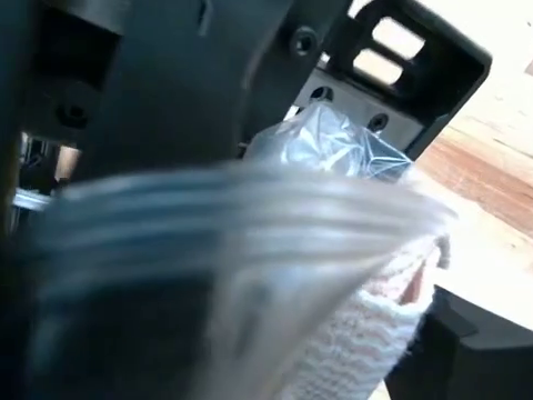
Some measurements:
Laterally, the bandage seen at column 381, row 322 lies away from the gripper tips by 1.0 centimetres right.
